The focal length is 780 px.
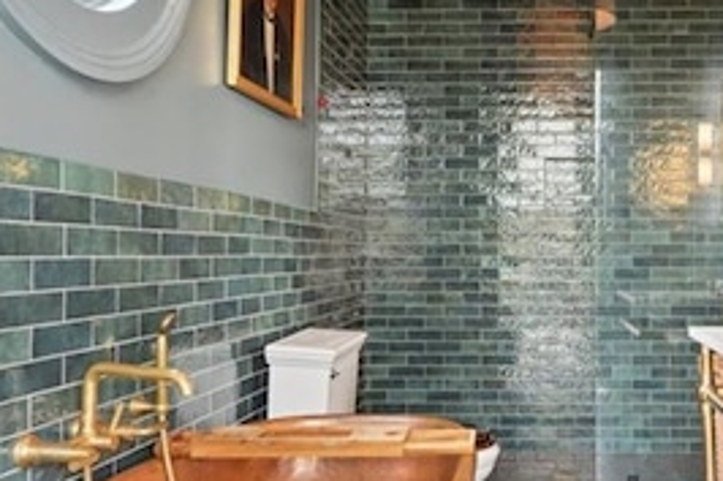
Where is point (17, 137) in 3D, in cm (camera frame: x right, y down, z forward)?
(-59, -18, 157)

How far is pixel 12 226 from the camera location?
1532 mm

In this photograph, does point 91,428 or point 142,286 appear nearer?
point 91,428

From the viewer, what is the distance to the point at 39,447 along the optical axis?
1566 millimetres

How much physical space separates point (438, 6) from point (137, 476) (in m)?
2.87

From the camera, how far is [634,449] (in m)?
3.55

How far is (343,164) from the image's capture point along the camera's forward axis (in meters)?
3.68

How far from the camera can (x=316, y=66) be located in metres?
3.28

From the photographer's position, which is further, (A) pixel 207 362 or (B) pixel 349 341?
(B) pixel 349 341

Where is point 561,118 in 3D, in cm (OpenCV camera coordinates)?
(100, -61, 377)

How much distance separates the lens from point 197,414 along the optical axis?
217 centimetres

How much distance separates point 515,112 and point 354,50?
0.82m

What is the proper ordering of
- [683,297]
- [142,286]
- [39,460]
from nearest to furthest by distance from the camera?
[39,460] < [142,286] < [683,297]

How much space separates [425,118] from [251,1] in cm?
153

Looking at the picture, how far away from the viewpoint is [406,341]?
154 inches

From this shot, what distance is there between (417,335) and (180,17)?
221 centimetres

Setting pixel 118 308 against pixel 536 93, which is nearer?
pixel 118 308

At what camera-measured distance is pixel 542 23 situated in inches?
150

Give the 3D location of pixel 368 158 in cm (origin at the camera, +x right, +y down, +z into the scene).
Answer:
(6, -40, 395)

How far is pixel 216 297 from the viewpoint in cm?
230

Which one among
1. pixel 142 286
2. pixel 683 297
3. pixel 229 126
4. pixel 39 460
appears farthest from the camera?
pixel 683 297

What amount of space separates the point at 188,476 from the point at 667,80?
2.92 meters

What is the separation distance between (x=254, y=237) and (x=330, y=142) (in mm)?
986
